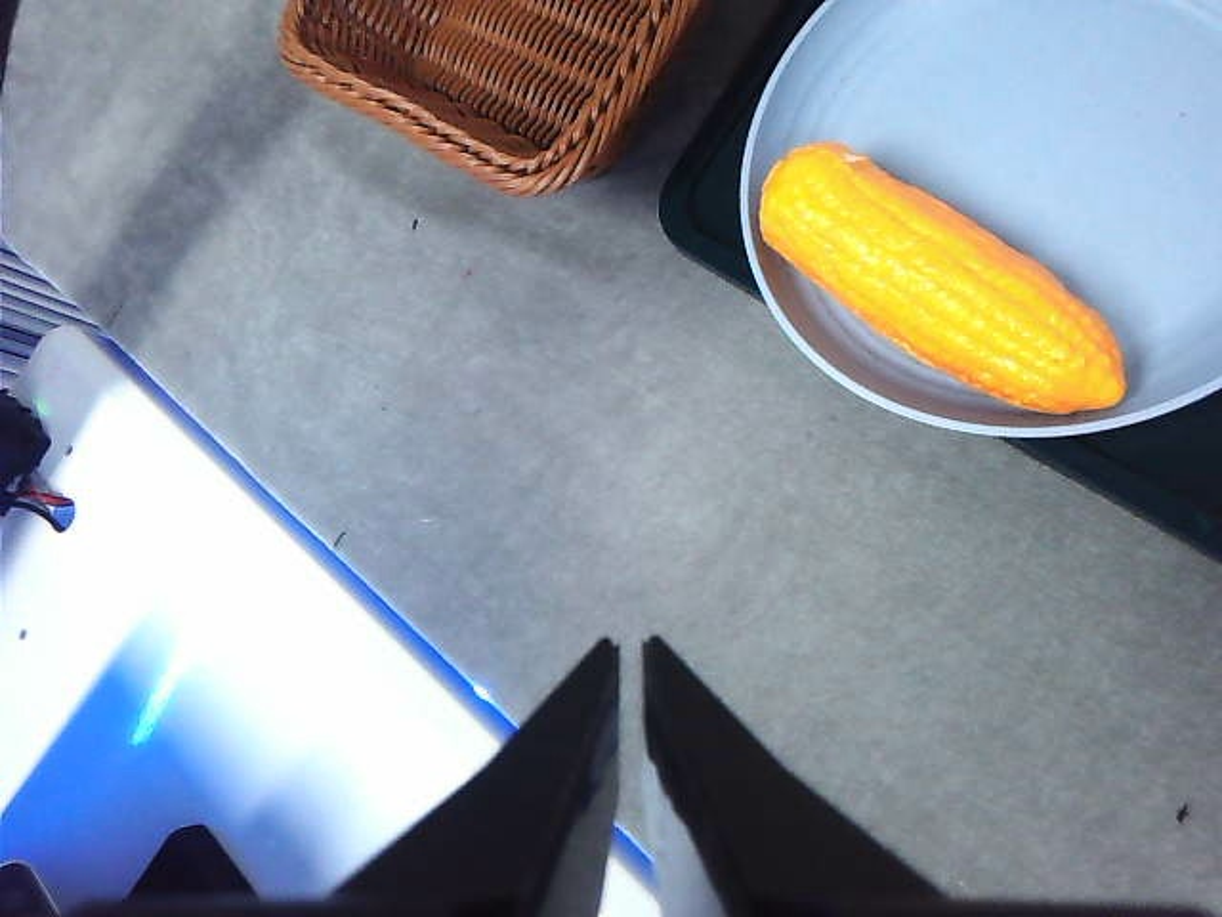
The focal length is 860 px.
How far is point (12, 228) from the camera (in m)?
0.566
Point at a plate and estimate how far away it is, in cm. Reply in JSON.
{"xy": [1058, 119], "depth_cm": 31.1}
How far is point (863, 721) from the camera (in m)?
0.304
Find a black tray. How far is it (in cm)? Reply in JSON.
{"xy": [1156, 467], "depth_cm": 28.1}
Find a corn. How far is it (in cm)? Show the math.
Pixel: (974, 306)
Edges: (770, 178), (1119, 400)
Apparent size = sqrt((1119 - 770)^2 + (400 - 178)^2) = 414 px
True size ≈ 13.4 cm
Distance from the camera = focal length * true size / apparent size = 860 * 13.4 / 414 = 27.8 cm
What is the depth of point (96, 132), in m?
0.549
